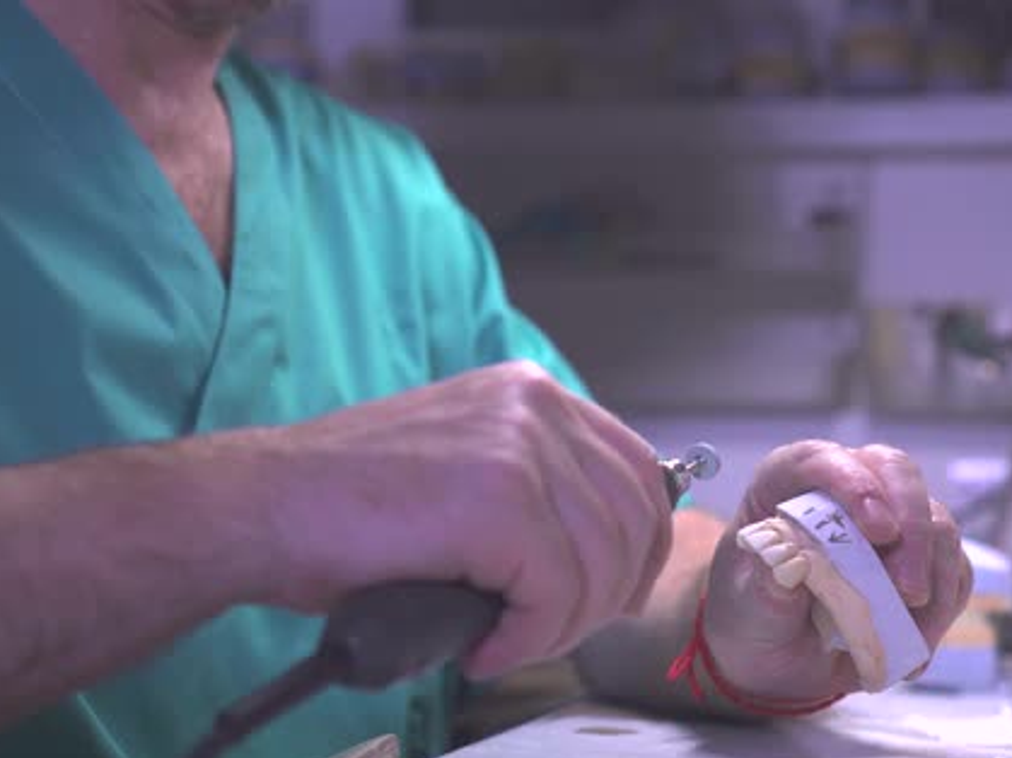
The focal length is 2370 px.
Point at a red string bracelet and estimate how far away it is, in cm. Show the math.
Location: (725, 686)
Edges: (679, 652), (827, 708)
Size in pixels = √((827 − 679)² + (708 − 652)²) = 158 px
Real size ≈ 5.2 cm
Depth = focal length × real size / size in pixels = 2370 × 5.2 / 158 = 78.0 cm
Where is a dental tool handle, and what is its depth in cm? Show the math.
Location: (421, 621)
Edges: (329, 665), (711, 452)
Size in pixels = √((711 − 329)² + (665 − 452)²) = 437 px
Real size ≈ 10.7 cm
Depth = focal length × real size / size in pixels = 2370 × 10.7 / 437 = 58.0 cm
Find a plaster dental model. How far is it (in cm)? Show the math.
Location: (841, 587)
Edges: (778, 505), (909, 672)
Size in pixels = √((909 − 778)² + (672 − 505)²) = 212 px
Real size ≈ 6.2 cm
Depth = focal length × real size / size in pixels = 2370 × 6.2 / 212 = 69.3 cm
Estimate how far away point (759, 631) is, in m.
0.743
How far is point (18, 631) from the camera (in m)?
0.621
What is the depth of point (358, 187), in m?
0.971
